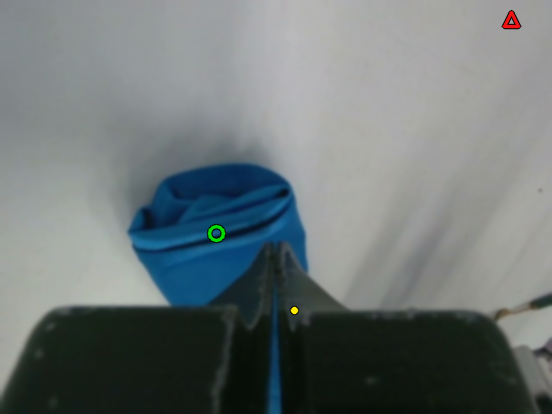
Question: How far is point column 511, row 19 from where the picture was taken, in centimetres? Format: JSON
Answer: {"result_cm": 21.0}

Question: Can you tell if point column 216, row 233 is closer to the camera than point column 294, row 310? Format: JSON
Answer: {"result": false}

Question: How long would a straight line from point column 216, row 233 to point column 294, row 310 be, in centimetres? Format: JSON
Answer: {"result_cm": 8.5}

